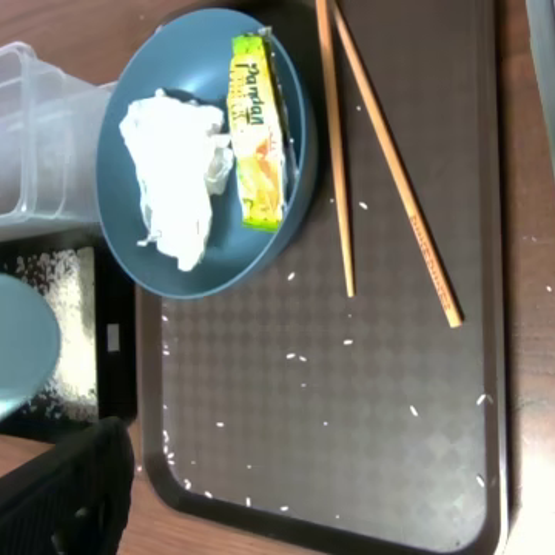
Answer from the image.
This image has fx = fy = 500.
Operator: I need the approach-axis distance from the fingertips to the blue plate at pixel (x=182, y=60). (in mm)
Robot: 343 mm.
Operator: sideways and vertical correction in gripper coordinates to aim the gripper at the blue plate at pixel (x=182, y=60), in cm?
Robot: 12.8 cm to the left, 6.2 cm up.
